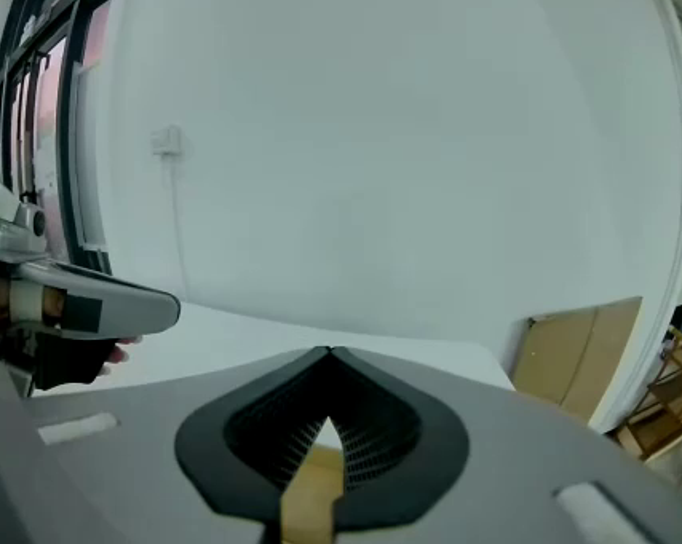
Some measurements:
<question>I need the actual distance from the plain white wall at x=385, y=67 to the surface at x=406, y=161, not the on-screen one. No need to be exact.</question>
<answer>233 millimetres</answer>
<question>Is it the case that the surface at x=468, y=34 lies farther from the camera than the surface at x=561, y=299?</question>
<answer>No</answer>
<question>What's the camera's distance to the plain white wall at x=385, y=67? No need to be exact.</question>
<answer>434 millimetres</answer>
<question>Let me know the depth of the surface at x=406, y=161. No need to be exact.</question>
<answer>513 millimetres</answer>
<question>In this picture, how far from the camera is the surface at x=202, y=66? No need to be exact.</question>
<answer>461 millimetres</answer>
